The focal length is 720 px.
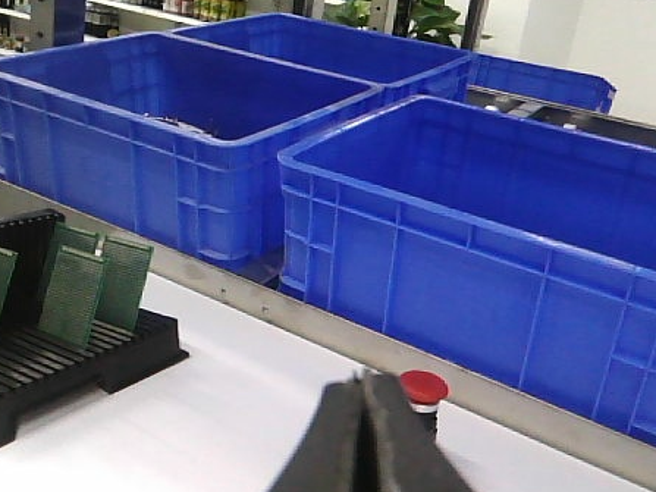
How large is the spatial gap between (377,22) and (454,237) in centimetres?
137.1

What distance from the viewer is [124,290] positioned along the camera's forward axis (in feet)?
2.106

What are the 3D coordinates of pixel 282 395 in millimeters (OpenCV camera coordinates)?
(-40, 132, 640)

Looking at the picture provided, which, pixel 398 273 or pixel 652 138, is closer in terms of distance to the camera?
pixel 398 273

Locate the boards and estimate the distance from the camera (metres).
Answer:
(77,292), 0.611 metres

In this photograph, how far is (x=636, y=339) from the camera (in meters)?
0.566

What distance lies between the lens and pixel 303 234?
71.4cm

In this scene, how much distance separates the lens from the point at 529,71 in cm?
208.9

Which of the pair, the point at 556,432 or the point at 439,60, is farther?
the point at 439,60

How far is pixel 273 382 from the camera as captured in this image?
0.658m

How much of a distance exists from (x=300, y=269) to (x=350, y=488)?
25.74 inches

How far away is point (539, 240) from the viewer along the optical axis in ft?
1.907

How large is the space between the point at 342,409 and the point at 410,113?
84.0 cm

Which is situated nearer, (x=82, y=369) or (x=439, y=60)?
(x=82, y=369)

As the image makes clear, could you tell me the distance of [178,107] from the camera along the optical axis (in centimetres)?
117.0

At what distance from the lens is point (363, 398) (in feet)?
0.346

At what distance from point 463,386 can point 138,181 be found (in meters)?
0.422

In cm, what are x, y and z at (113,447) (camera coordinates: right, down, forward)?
(-15.8, 14.9, 54.5)
